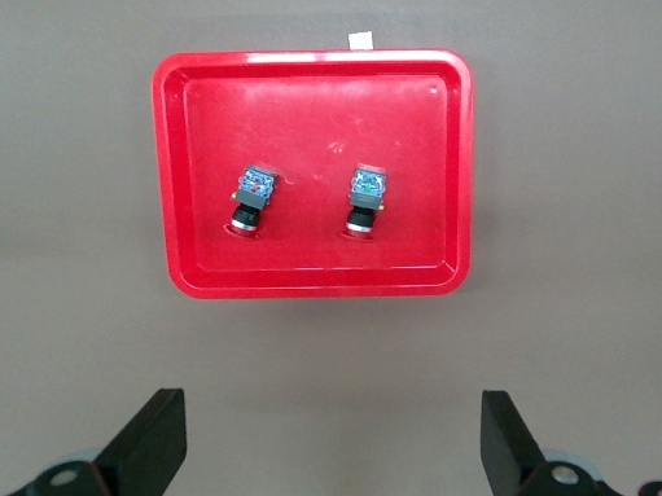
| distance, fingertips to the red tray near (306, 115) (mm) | 419 |
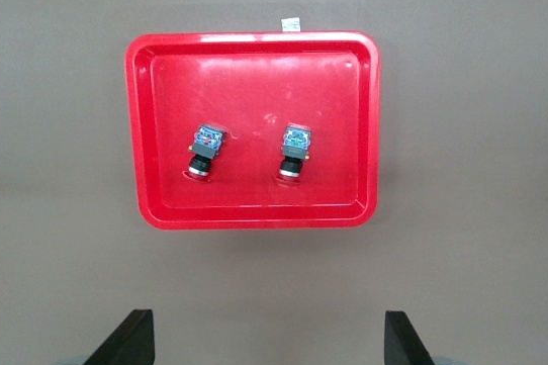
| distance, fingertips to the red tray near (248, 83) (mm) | 418 |
